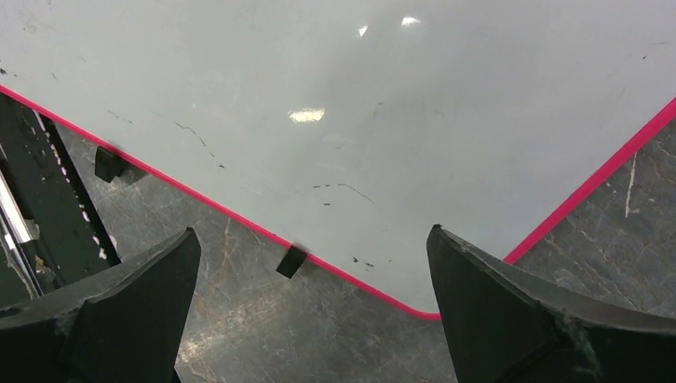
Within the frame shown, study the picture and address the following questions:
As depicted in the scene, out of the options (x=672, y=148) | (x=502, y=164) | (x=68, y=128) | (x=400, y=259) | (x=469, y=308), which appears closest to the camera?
(x=469, y=308)

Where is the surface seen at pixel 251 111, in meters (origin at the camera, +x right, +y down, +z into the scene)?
(-0.051, -0.047, 0.234)

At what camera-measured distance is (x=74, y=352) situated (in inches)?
2.75

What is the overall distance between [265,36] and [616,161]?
0.584 ft

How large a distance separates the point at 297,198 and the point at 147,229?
137 mm

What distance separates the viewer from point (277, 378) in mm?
309

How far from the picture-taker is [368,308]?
1.027 feet

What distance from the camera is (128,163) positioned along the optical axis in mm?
312

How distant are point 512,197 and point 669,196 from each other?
0.20 m

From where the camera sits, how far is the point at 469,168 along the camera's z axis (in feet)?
0.70

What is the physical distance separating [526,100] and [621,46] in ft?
0.13

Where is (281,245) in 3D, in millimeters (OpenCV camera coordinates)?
(-44, 42, 313)

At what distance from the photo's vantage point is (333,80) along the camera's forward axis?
20.8 cm

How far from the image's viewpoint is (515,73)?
7.13 inches

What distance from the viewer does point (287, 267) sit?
290mm

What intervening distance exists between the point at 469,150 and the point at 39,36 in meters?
0.28

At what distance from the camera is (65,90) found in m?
0.27

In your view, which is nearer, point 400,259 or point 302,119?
point 302,119

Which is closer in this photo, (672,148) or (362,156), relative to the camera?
(362,156)

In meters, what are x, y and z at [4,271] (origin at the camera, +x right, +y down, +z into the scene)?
(-0.265, 0.064, 0.303)

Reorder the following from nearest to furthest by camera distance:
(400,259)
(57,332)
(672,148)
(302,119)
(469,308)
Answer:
1. (57,332)
2. (469,308)
3. (302,119)
4. (400,259)
5. (672,148)

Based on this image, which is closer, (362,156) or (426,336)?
(362,156)

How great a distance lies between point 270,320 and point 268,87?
0.18 metres
